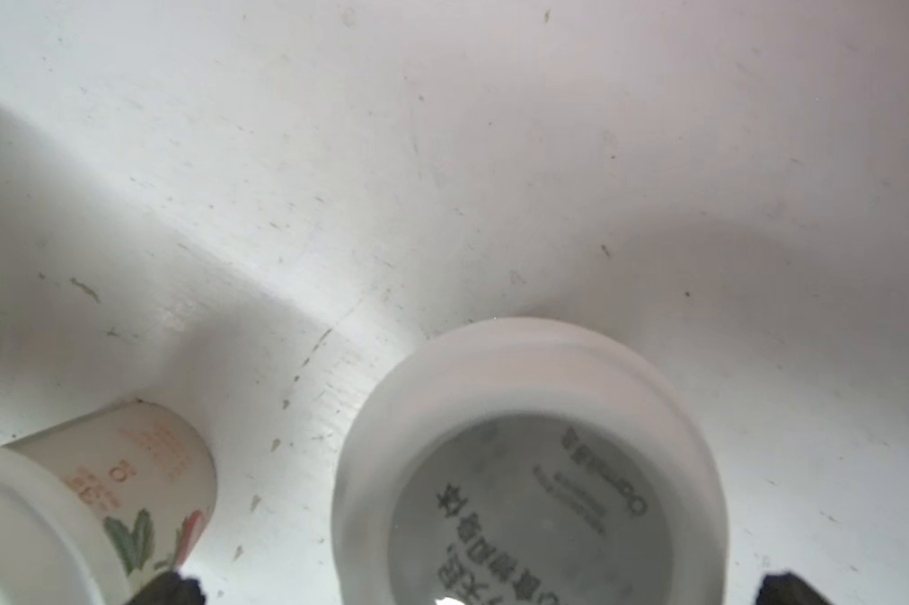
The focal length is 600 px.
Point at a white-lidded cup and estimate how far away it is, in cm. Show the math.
Pixel: (559, 421)
Edge pixels: (333, 541), (727, 541)
Apparent span = 727 - 333 = 394 px
Physical span ~ 6.9 cm
Depth = focal length * physical span / apparent span = 600 * 6.9 / 394 = 10.5 cm
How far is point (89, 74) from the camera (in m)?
0.168
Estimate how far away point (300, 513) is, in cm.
18.1
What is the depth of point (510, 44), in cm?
16.3
